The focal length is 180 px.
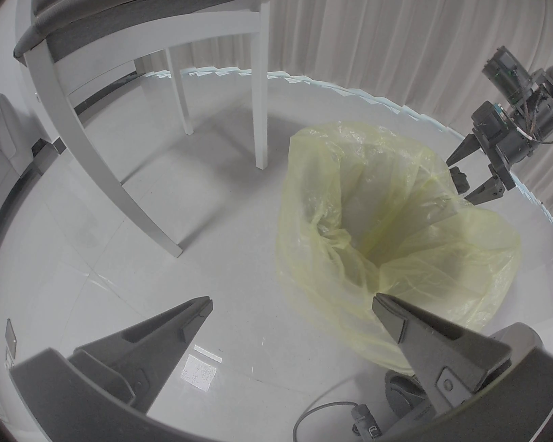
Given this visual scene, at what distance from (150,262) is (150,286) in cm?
5.7

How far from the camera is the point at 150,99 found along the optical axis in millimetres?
880

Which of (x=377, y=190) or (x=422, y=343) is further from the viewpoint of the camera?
(x=377, y=190)

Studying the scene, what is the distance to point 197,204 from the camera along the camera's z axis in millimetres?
443

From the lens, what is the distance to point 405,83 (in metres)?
0.750

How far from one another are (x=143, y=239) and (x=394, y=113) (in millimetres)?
1400

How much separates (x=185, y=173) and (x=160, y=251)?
0.252 metres

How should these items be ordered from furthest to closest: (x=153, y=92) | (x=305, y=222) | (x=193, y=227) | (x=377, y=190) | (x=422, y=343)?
1. (x=153, y=92)
2. (x=193, y=227)
3. (x=377, y=190)
4. (x=305, y=222)
5. (x=422, y=343)

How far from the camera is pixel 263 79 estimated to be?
0.994ft

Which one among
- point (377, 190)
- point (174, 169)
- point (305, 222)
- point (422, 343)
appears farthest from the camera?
point (174, 169)

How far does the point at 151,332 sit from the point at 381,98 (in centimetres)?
145.5

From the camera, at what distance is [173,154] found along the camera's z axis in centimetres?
55.2

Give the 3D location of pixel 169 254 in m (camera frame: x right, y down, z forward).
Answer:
(-0.247, 0.080, 0.370)

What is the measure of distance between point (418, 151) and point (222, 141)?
1.957 ft

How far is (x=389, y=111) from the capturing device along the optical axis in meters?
0.868

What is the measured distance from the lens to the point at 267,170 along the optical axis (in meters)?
0.514

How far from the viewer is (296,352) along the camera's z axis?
0.279 metres

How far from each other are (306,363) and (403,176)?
0.357m

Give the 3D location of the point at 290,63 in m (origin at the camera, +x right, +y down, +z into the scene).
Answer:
(0.081, -1.105, 0.962)

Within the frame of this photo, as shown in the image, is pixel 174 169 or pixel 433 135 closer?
pixel 174 169

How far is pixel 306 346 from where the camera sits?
0.285m

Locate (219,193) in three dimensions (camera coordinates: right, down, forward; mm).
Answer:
(-154, -74, 464)

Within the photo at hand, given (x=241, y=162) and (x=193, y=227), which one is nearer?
(x=193, y=227)
